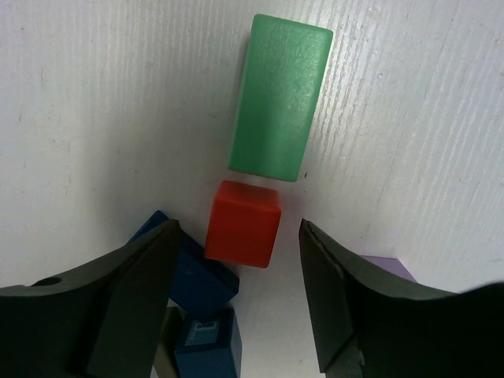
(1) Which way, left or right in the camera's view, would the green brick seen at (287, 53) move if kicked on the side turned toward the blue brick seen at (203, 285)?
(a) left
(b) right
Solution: (b) right
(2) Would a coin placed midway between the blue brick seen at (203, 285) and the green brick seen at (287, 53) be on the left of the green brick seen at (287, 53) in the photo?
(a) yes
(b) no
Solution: (a) yes
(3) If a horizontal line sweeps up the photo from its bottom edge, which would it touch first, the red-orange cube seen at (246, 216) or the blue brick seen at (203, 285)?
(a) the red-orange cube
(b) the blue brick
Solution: (b) the blue brick
